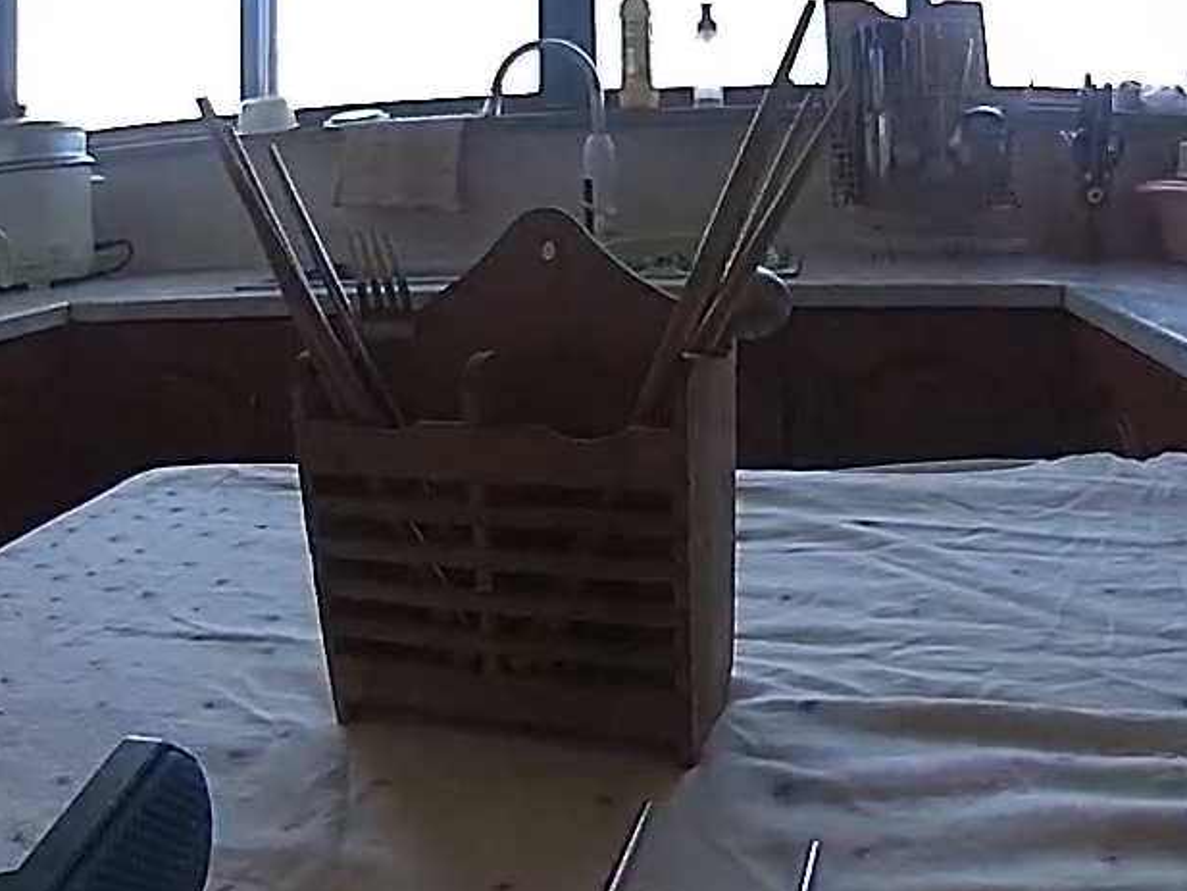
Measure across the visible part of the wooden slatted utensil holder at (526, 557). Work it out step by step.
Physical size: about 18.7 cm
Edges: (507, 726), (523, 217)
Size in pixels = sqrt((523 - 507)^2 + (726 - 217)^2) = 509 px
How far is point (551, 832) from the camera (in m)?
0.346
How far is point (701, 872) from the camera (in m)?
0.323
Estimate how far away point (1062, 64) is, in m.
2.077
